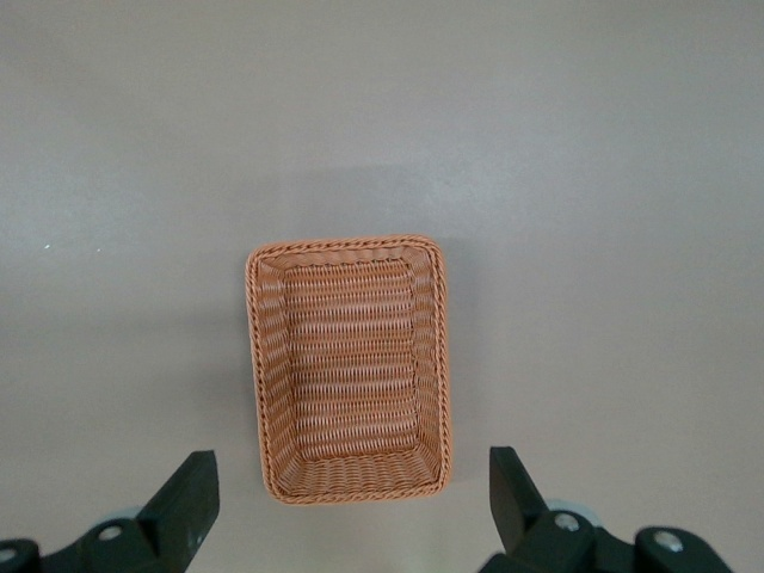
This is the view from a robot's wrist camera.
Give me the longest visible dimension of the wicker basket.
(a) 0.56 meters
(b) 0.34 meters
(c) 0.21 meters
b
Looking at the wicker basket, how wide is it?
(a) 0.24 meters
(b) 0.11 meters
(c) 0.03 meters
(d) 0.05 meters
a
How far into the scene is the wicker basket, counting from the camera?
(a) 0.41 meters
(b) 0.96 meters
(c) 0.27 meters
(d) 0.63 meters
d
